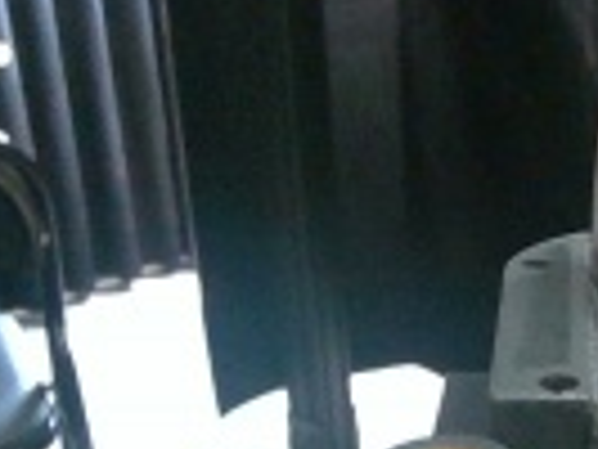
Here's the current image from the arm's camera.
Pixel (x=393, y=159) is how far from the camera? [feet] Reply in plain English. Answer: Pixel (x=393, y=159) sits about 5.2 feet away.
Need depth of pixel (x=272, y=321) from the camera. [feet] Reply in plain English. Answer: Approximately 5.1 feet.
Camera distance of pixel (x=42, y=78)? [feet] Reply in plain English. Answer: About 7.7 feet from the camera.
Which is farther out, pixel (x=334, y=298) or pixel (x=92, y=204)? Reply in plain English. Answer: Farther: pixel (x=92, y=204)
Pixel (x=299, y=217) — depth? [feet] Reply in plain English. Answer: Depth: 4.9 feet.
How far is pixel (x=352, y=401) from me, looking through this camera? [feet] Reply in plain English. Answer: It's about 5.5 feet away.
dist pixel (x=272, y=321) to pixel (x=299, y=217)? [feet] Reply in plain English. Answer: It's about 0.6 feet.
